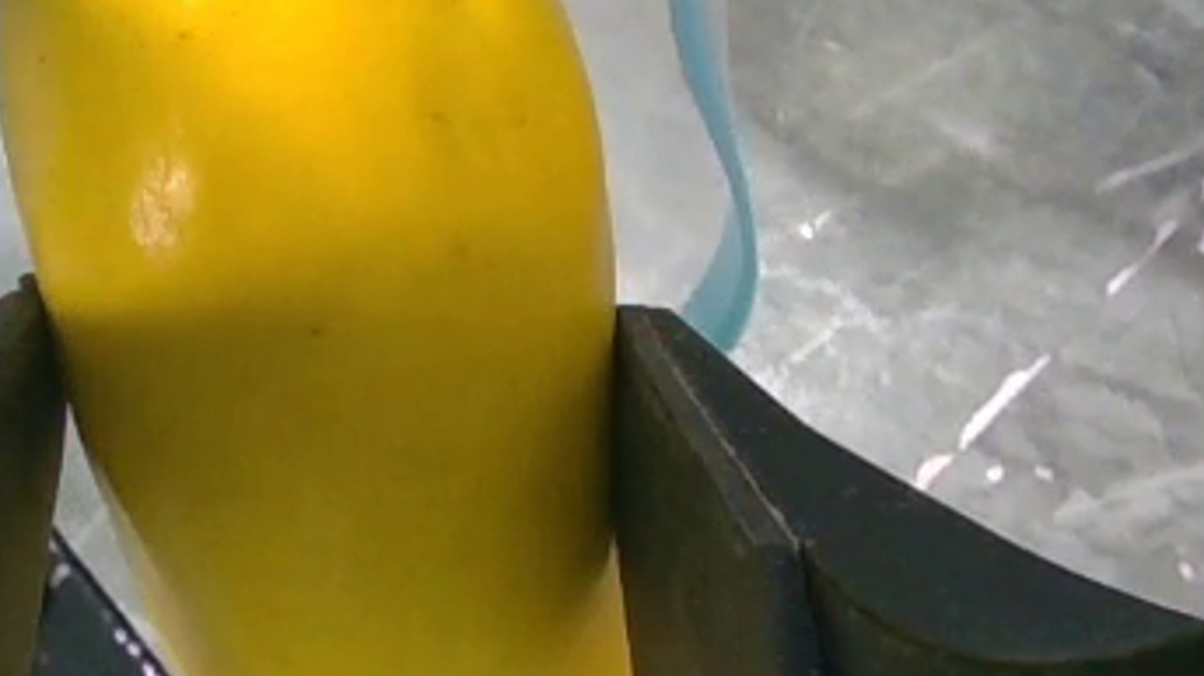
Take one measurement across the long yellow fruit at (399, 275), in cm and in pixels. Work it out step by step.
True size ≈ 4.7 cm
Edge pixels: (62, 343), (608, 234)
Size in pixels = √((608 - 62)² + (343 - 234)²) = 557 px
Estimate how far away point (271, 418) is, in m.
0.12
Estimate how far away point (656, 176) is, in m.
0.32
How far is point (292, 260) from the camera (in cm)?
11.6
